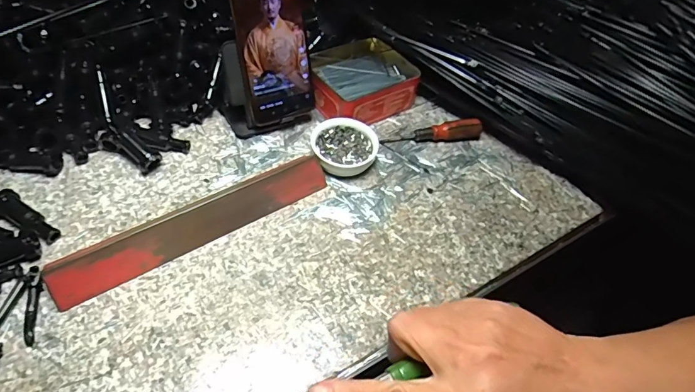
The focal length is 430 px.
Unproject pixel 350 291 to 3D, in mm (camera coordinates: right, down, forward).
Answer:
(2, 84, 383)

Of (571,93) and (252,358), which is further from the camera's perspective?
(571,93)

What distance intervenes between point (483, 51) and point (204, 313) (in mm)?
419

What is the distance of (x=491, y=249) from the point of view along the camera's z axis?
43.4 cm

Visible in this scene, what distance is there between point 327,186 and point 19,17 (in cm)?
39.5

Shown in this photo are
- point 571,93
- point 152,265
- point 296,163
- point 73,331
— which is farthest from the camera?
point 571,93

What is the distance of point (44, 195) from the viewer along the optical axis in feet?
1.329

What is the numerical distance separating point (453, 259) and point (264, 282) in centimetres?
18.0

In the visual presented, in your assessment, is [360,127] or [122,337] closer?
[122,337]

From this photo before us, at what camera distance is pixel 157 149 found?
451 millimetres

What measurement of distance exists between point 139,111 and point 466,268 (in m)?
0.389

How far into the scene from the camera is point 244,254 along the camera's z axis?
392 millimetres

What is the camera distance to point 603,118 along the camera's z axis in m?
0.460

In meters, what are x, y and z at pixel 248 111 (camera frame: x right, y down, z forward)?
(-0.110, -0.093, 0.469)

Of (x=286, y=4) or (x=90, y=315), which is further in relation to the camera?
(x=286, y=4)

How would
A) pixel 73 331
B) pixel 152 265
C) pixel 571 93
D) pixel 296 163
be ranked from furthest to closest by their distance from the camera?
pixel 571 93, pixel 296 163, pixel 152 265, pixel 73 331

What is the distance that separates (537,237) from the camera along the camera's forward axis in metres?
0.451

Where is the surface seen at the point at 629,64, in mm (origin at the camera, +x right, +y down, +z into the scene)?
(303, -142, 475)

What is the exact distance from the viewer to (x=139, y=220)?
1.316 ft

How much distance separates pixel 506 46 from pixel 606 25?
10.5cm

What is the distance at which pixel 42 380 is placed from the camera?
30.5cm

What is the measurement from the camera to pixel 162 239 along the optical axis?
1.229 ft

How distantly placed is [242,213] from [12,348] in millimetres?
203
